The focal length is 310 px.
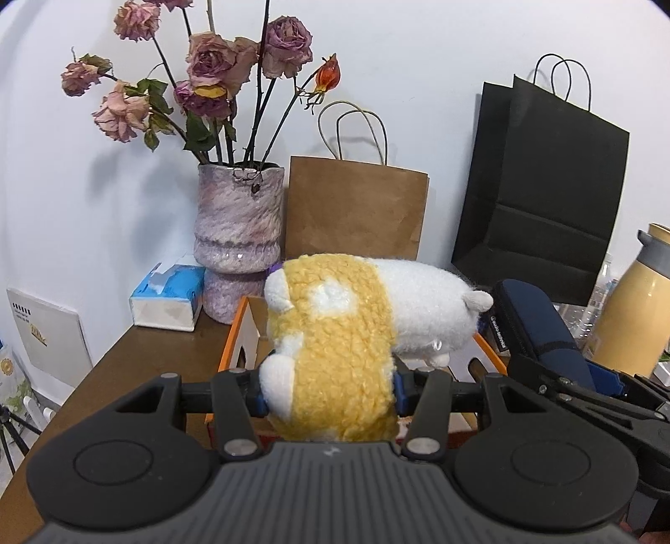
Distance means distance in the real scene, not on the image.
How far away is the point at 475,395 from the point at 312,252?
0.390 meters

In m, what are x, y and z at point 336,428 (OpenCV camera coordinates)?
(0.001, 0.051, 0.097)

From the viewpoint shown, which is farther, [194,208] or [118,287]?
[118,287]

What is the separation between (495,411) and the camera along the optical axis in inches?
2.77

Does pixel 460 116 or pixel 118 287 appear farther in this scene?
pixel 118 287

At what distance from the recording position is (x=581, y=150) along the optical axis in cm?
33.4

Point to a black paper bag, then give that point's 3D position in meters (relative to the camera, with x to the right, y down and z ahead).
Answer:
(544, 188), at (0.309, -0.132, 0.365)

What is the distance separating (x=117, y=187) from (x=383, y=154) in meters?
0.507

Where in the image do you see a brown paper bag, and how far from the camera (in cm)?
[356,209], 42.9 cm

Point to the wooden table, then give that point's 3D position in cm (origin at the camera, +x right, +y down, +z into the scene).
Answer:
[138,364], at (-25.2, 11.1, 33.9)

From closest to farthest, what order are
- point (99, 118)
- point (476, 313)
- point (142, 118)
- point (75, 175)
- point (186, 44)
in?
1. point (476, 313)
2. point (99, 118)
3. point (142, 118)
4. point (186, 44)
5. point (75, 175)

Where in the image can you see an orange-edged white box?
(235, 334)

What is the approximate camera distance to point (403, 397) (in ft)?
0.330

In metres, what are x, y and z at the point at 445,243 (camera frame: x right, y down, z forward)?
(0.197, -0.062, 0.517)

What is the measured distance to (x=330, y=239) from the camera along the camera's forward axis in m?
0.450

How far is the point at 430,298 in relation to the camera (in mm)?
144

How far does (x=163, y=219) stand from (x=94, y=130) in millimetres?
264

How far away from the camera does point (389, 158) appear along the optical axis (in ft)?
1.529

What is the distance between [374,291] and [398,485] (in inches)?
3.69

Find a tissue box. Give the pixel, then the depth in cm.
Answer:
[167, 301], 40.0 cm

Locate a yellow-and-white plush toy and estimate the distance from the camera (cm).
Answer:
[335, 334], 11.5 cm

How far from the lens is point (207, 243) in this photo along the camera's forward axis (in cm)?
40.2

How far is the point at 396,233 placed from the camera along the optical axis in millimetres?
437
